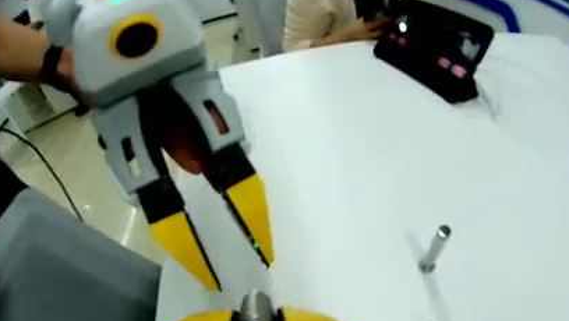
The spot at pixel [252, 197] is 5 in above the work surface.
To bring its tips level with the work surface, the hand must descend 5 in.
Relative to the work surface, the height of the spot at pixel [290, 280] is 0 in.
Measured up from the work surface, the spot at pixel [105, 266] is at 2 in.
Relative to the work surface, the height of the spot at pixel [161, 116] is 6 in.
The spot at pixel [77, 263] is 3 in above the work surface.
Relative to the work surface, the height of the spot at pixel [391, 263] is 0 in.
